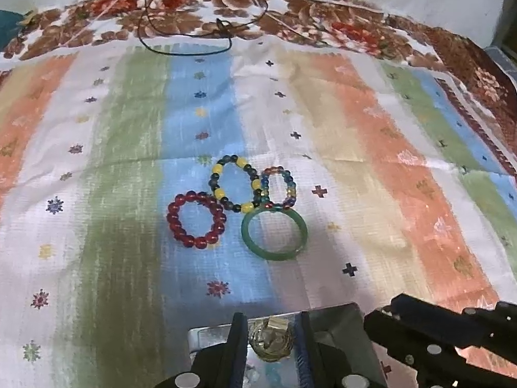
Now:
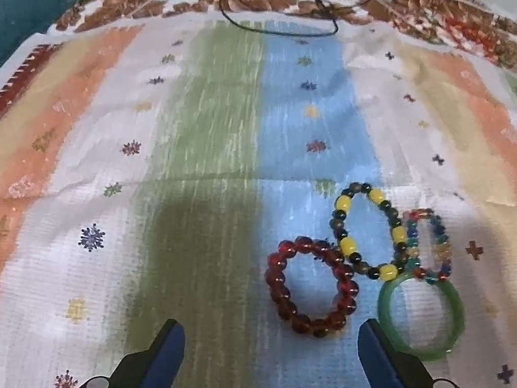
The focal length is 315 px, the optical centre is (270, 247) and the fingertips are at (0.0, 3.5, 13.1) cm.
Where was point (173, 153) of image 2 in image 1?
[105, 149]
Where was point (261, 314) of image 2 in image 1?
[164, 238]
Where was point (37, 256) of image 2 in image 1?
[16, 222]
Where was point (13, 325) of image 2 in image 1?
out of view
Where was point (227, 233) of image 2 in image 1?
[141, 194]
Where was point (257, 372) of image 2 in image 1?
[162, 271]
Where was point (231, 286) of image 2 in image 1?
[145, 224]
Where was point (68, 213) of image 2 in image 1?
[36, 193]
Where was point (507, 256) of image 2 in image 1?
[349, 194]
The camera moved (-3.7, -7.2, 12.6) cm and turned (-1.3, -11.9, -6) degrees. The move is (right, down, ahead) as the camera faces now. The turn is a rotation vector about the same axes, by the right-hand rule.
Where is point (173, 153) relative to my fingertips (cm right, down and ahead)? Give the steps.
Same point in image 1: (105, 149)
Lens distortion: too large to triangulate
Depth ≈ 28.2 cm
Right of the camera ≈ -9.3 cm
Down from the camera ≈ -9.0 cm
Offset = (right, down, depth) - fingertips = (-9.3, -9.0, 28.2) - (0.0, 3.5, 13.1) = (-9.3, -12.5, 15.1) cm
If I closed now, would that point be between the fingertips? no
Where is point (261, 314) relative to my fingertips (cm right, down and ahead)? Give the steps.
Same point in image 1: (164, 238)
Lens distortion: small
Corrected for the turn = (164, 238) rotated by (1.3, 11.9, 6) degrees = (235, 224)
Shift in y = 224 - 314 = -90 px
Pixels from centre = 224 - 247 = -23 px
Depth = (focal length * move down - pixels from centre * move ahead) / shift = (315 * (-7.2) - (-23) * 12.6) / (-90) = (-2268 - (-289.8)) / (-90) = -1978.2 / (-90) = 22.0 cm
Right of the camera = (x - centre x) * depth / focal length = (261 - 270) * 22.0 / 315 = -0.6 cm
Down from the camera = (y - centre y) * depth / focal length = (314 - 247) * 22.0 / 315 = 4.7 cm
Offset = (right, down, depth) - fingertips = (-0.6, 4.7, 22.0) - (0.0, 3.5, 13.1) = (-0.6, 1.2, 8.9) cm
If I closed now, would that point be between the fingertips? no
